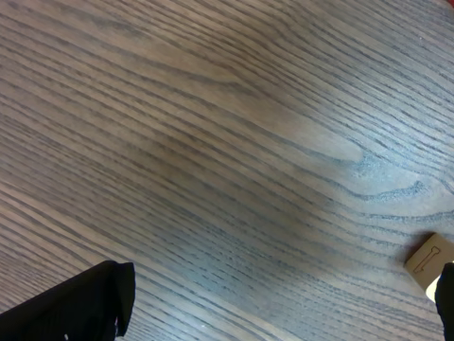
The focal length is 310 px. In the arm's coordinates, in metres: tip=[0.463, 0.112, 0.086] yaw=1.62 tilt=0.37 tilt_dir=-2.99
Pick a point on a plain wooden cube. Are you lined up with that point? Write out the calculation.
Plain wooden cube: pixel (439, 252)
Spot straight below the gripper: (277, 216)
Gap right in the picture ≈ 0.087 m
Gap up in the picture ≈ -0.014 m
Picture right, in the arm's axes = (cos(yaw), sin(yaw)) = (cos(1.62), sin(1.62)) = (-0.049, 0.999)
Picture up, in the arm's axes = (-sin(yaw), cos(yaw)) = (-0.999, -0.049)
Move = gap right · picture right + gap up · picture up = 0.087 · (-0.049, 0.999) + (-0.014) · (-0.999, -0.049) = (0.010, 0.088) m
Target = tip + move = (0.463, 0.112) + (0.010, 0.088) = (0.473, 0.200) m
Length of the move = √(0.010² + 0.088²) = 0.089 m
Lined up (within 0.02 m)? 0.089 ≥ 0.02, so no
